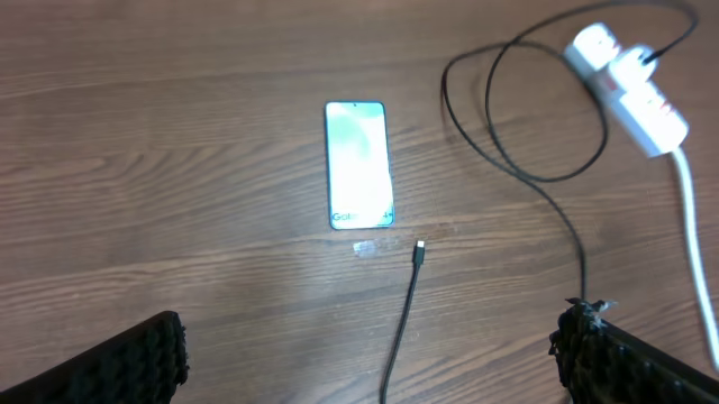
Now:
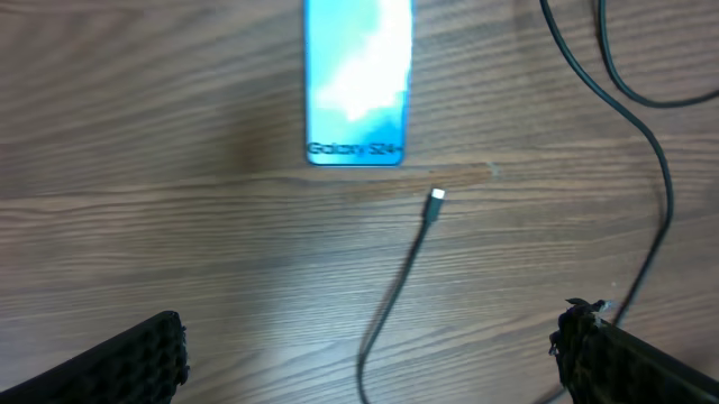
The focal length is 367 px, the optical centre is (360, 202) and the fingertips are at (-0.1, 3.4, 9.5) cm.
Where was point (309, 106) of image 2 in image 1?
[331, 192]
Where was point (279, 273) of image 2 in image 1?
[312, 313]
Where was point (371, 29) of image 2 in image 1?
[365, 147]
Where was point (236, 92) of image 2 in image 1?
[285, 186]
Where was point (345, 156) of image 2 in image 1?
[356, 221]
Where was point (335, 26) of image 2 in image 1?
[344, 147]
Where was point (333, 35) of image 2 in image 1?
[343, 151]
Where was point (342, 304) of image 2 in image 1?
[361, 339]
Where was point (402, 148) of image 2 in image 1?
[392, 214]
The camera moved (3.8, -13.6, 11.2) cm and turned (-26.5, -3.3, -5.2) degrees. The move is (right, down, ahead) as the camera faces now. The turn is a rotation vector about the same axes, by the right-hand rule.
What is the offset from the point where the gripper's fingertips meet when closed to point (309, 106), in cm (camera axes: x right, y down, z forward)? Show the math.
Match in image 1: (331, 192)
Lens distortion: small
With the camera's turn undone = (331, 192) rotated by (26.5, 3.3, 5.2) degrees = (360, 5)
Shift in y = 5 − 106 = -101 px
Pixels from centre = 5 − 202 = -197 px
Depth = (focal length × move down − pixels from centre × move ahead) / shift = (367 × (-13.6) − (-197) × 11.2) / (-101) = (-4991.2 − (-2206.4)) / (-101) = -2784.8 / (-101) = 27.6 cm
Right of the camera = (x − centre x) × depth / focal length = (309 − 360) × 27.6 / 367 = -3.8 cm
Down from the camera = (y − centre y) × depth / focal length = (106 − 202) × 27.6 / 367 = -7.2 cm
From the fingertips = (right, down, depth) − fingertips = (-3.8, -7.2, 27.6) − (-0.1, 3.4, 9.5) = (-3.7, -10.6, 18.1) cm
Between the fingers? no
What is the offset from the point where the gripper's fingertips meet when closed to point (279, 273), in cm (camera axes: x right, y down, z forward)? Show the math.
Match in image 1: (312, 313)
Lens distortion: small
With the camera's turn undone = (312, 313) rotated by (26.5, 3.3, 5.2) degrees = (333, 136)
Shift in y = 136 − 273 = -137 px
Pixels from centre = 136 − 202 = -66 px
Depth = (focal length × move down − pixels from centre × move ahead) / shift = (367 × (-13.6) − (-66) × 11.2) / (-137) = (-4991.2 − (-739.2)) / (-137) = -4252 / (-137) = 31.0 cm
Right of the camera = (x − centre x) × depth / focal length = (279 − 360) × 31.0 / 367 = -6.8 cm
Down from the camera = (y − centre y) × depth / focal length = (273 − 202) × 31.0 / 367 = 6.0 cm
From the fingertips = (right, down, depth) − fingertips = (-6.8, 6.0, 31.0) − (-0.1, 3.4, 9.5) = (-6.7, 2.6, 21.5) cm
Between the fingers? no
